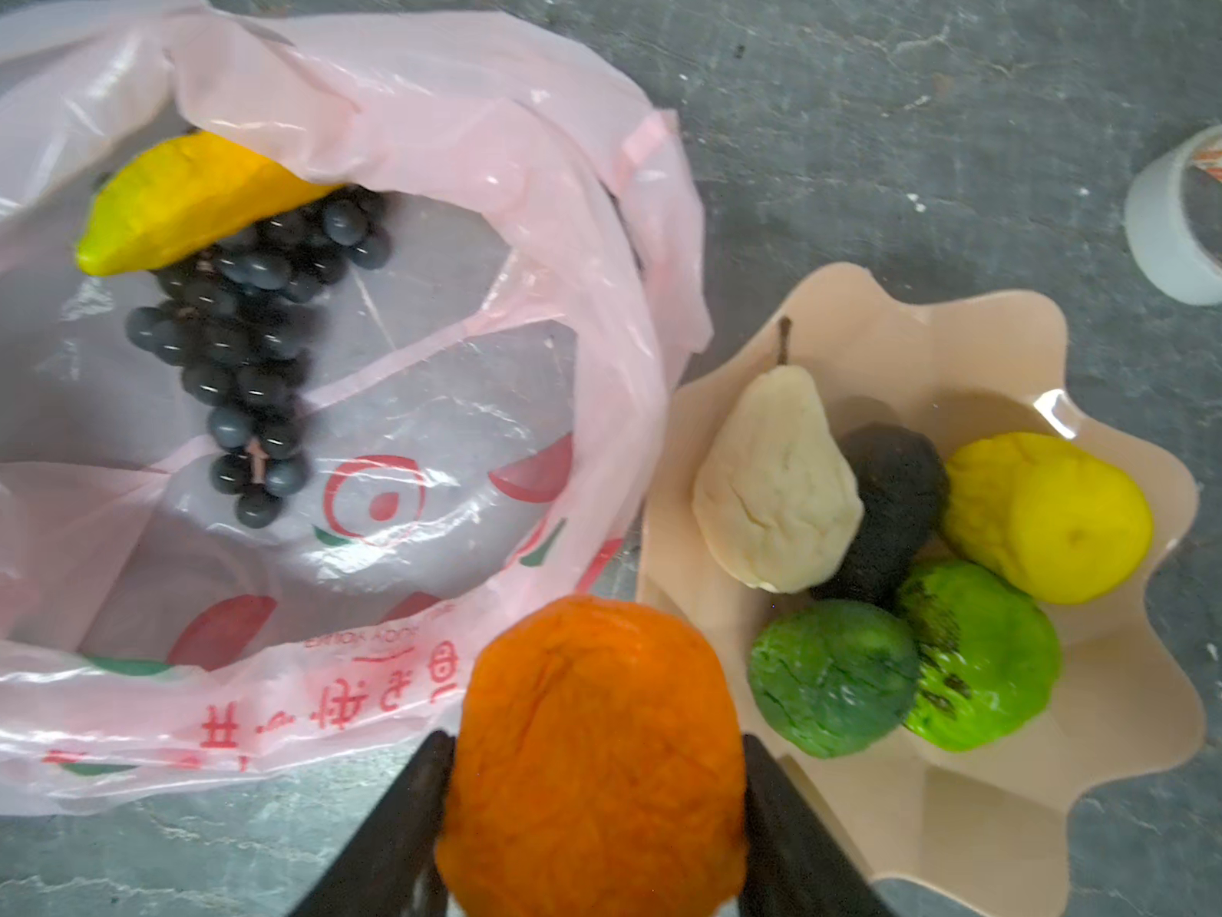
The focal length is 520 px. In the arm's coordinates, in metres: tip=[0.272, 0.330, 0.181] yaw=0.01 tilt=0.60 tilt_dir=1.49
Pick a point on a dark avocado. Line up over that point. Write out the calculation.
Dark avocado: pixel (897, 494)
Where the gripper would land: (592, 755)
Error right in the image ≈ 0.141 m
Error up in the image ≈ 0.054 m
Image right, in the arm's axes = (cos(yaw), sin(yaw)) = (cos(0.01), sin(0.01)) = (1.000, 0.010)
Image up, in the arm's axes = (-sin(yaw), cos(yaw)) = (-0.010, 1.000)
Move = error right * image right + error up * image up = 0.141 * (1.000, 0.010) + 0.054 * (-0.010, 1.000) = (0.140, 0.055) m
Target = tip + move = (0.272, 0.330) + (0.140, 0.055) = (0.412, 0.385) m
Length of the move = sqrt(0.140^2 + 0.055^2) = 0.150 m
Lined up to begin with (within 0.02 m)? 0.150 >= 0.02, so no
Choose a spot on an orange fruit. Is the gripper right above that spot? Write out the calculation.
Orange fruit: pixel (593, 677)
Where the gripper would land: (592, 755)
Error right in the image ≈ -0.001 m
Error up in the image ≈ 0.017 m
Image right, in the arm's axes = (cos(yaw), sin(yaw)) = (cos(0.01), sin(0.01)) = (1.000, 0.010)
Image up, in the arm's axes = (-sin(yaw), cos(yaw)) = (-0.010, 1.000)
Move = error right * image right + error up * image up = -0.001 * (1.000, 0.010) + 0.017 * (-0.010, 1.000) = (-0.001, 0.017) m
Target = tip + move = (0.272, 0.330) + (-0.001, 0.017) = (0.271, 0.347) m
Length of the move = sqrt((-0.001)^2 + 0.017^2) = 0.017 m
Lined up (within 0.02 m)? 0.017 < 0.02, so yes
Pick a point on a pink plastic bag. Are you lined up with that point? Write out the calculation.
Pink plastic bag: pixel (450, 160)
Where the gripper would land: (592, 755)
Error right in the image ≈ -0.043 m
Error up in the image ≈ 0.148 m
Image right, in the arm's axes = (cos(yaw), sin(yaw)) = (cos(0.01), sin(0.01)) = (1.000, 0.010)
Image up, in the arm's axes = (-sin(yaw), cos(yaw)) = (-0.010, 1.000)
Move = error right * image right + error up * image up = -0.043 * (1.000, 0.010) + 0.148 * (-0.010, 1.000) = (-0.044, 0.148) m
Target = tip + move = (0.272, 0.330) + (-0.044, 0.148) = (0.228, 0.478) m
Length of the move = sqrt((-0.044)^2 + 0.148^2) = 0.154 m
Lined up (within 0.02 m)? 0.154 >= 0.02, so no
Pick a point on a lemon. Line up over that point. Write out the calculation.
Lemon: pixel (1049, 519)
Where the gripper would land: (592, 755)
Error right in the image ≈ 0.186 m
Error up in the image ≈ 0.043 m
Image right, in the arm's axes = (cos(yaw), sin(yaw)) = (cos(0.01), sin(0.01)) = (1.000, 0.010)
Image up, in the arm's axes = (-sin(yaw), cos(yaw)) = (-0.010, 1.000)
Move = error right * image right + error up * image up = 0.186 * (1.000, 0.010) + 0.043 * (-0.010, 1.000) = (0.186, 0.045) m
Target = tip + move = (0.272, 0.330) + (0.186, 0.045) = (0.458, 0.375) m
Length of the move = sqrt(0.186^2 + 0.045^2) = 0.191 m
Lined up to begin with (within 0.02 m)? 0.191 >= 0.02, so no
